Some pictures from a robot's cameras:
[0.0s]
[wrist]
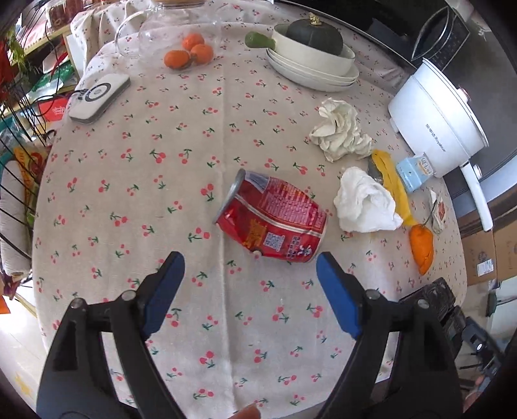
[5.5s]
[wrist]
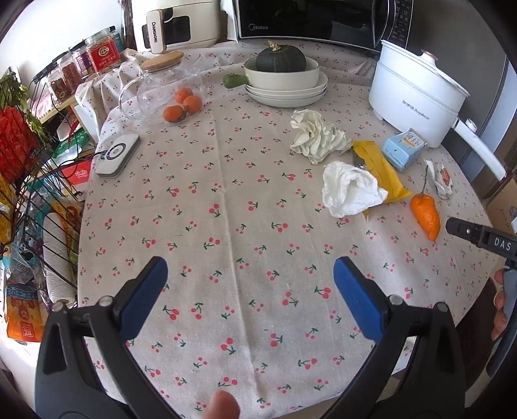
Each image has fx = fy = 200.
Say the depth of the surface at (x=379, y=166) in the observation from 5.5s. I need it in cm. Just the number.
22.4
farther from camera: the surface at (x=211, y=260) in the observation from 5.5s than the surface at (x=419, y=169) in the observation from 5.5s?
No
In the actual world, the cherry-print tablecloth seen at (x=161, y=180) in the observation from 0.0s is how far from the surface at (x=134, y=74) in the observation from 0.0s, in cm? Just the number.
21.1
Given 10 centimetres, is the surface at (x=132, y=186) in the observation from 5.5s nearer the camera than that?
No
